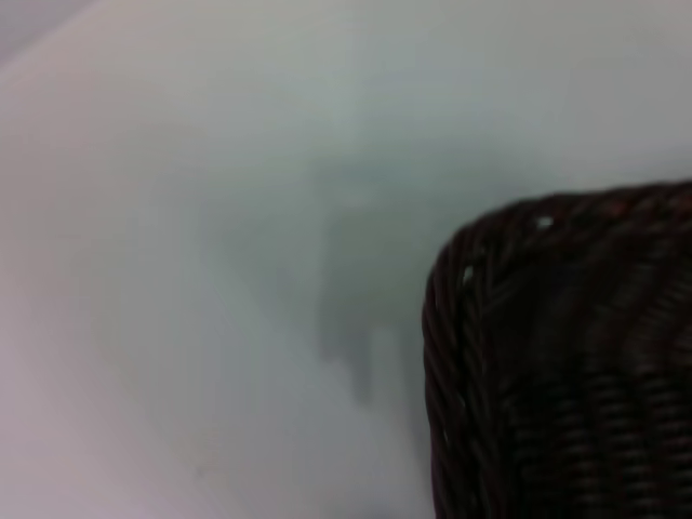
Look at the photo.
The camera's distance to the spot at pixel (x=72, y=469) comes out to 27.1 cm.
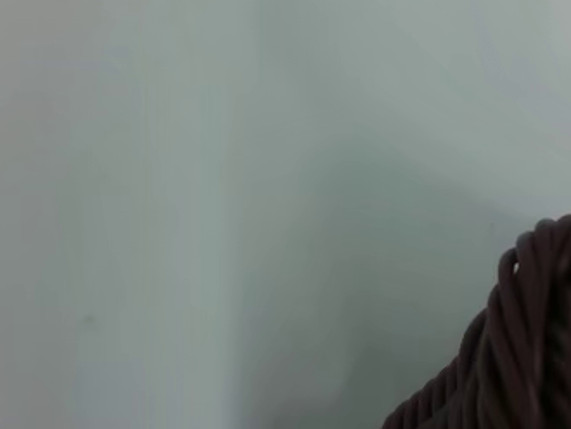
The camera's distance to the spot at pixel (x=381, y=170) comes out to 34.7 cm.
